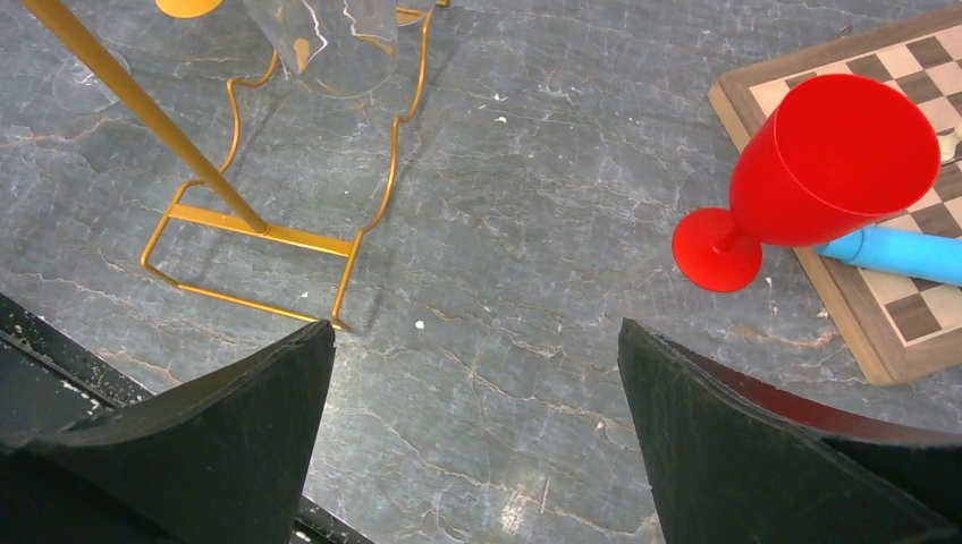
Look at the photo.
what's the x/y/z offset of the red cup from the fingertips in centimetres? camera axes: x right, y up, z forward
(21.9, 8.2, 14.6)
